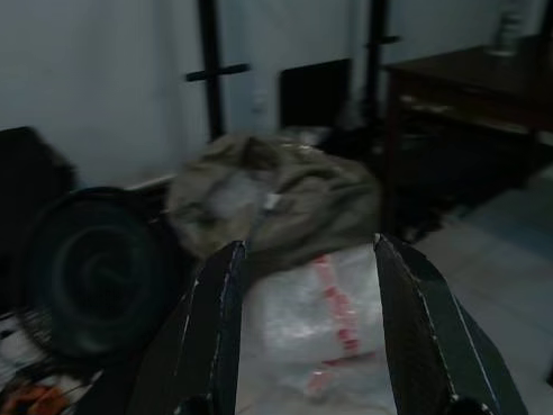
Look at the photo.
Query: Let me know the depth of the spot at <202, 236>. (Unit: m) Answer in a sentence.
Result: The depth of the spot at <202, 236> is 1.104 m.
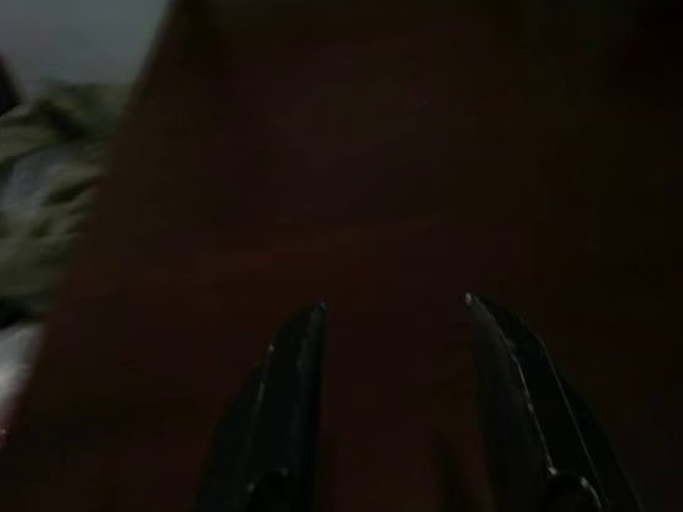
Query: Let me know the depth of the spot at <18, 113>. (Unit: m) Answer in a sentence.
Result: The depth of the spot at <18, 113> is 0.952 m.
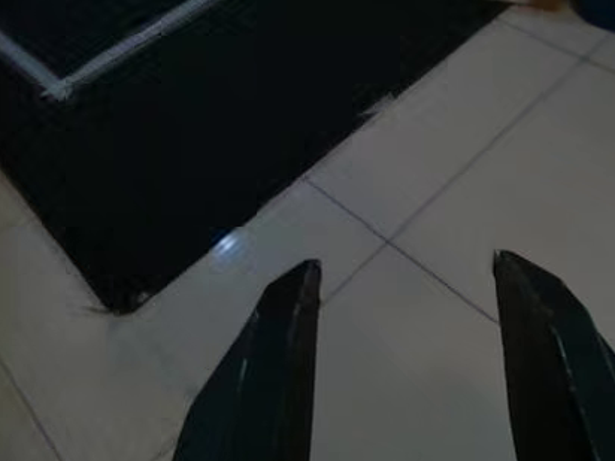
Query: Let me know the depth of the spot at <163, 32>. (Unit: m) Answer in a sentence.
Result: The depth of the spot at <163, 32> is 1.398 m.
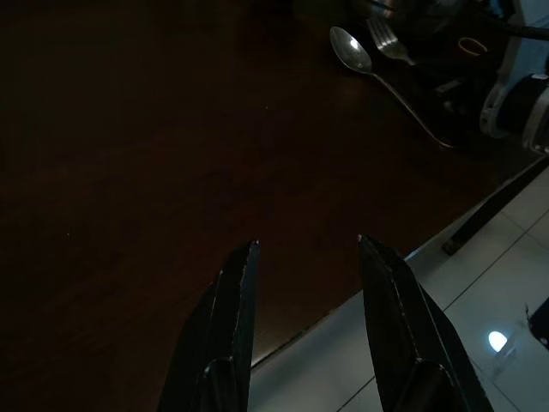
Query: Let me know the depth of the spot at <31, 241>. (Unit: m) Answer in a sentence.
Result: The depth of the spot at <31, 241> is 0.222 m.
